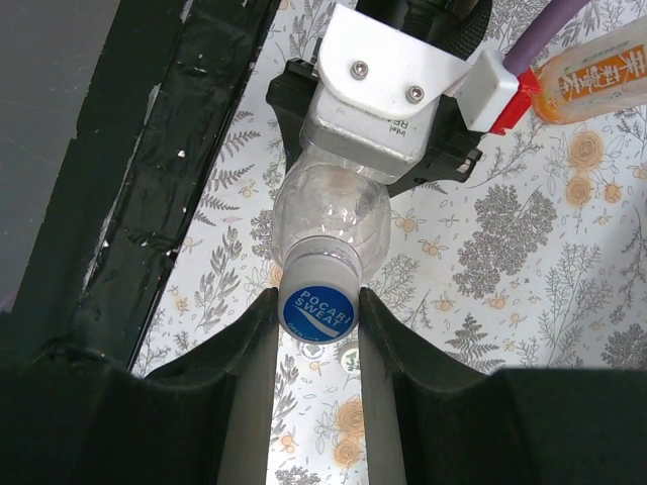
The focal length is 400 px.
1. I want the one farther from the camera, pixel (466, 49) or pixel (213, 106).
Pixel (213, 106) is farther.
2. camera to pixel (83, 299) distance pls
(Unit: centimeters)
Looks like 38.2 centimeters.
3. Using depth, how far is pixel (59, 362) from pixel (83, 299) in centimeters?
6.5 centimeters or so.
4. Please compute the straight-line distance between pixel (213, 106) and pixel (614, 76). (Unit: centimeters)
About 32.4 centimeters.
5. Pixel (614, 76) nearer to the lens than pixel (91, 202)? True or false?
true
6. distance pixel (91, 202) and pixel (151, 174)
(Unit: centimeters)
Straight line: 6.1 centimeters.
